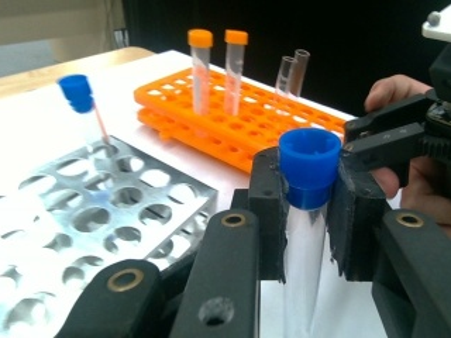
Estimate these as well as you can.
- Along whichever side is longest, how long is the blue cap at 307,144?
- 1.1 inches
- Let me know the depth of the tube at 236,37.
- 11.8 inches
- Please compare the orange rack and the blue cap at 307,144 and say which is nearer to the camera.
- the blue cap
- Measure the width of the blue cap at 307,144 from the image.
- 0.7 inches
